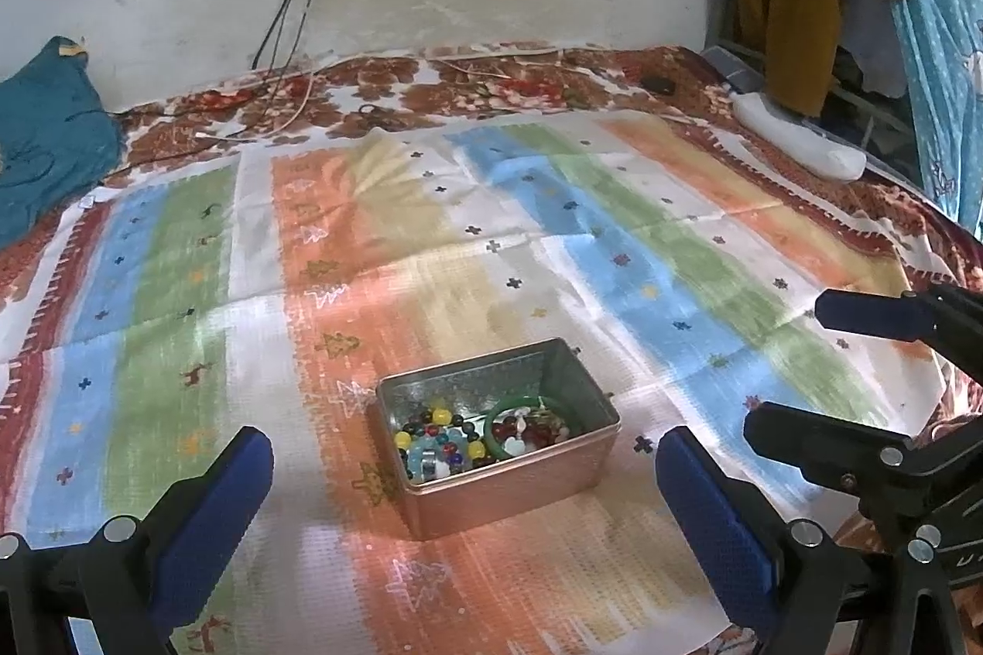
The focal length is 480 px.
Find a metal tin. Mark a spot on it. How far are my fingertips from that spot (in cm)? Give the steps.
Where the fingertips would meet: at (462, 424), depth ~ 13.1 cm
Metal tin: at (500, 491), depth ~ 27.2 cm
Ahead = object depth - fingertip depth = 27.2 - 13.1 = 14.1 cm
Right of the fingertips ~ 2.3 cm
Down from the fingertips ~ 8.1 cm
Distance = sqrt(ahead**2 + right**2 + down**2) = sqrt(14.1**2 + 2.3**2 + 8.1**2) = 16.4 cm
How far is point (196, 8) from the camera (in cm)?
81.9
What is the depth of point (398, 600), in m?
0.243
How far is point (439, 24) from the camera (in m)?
1.044
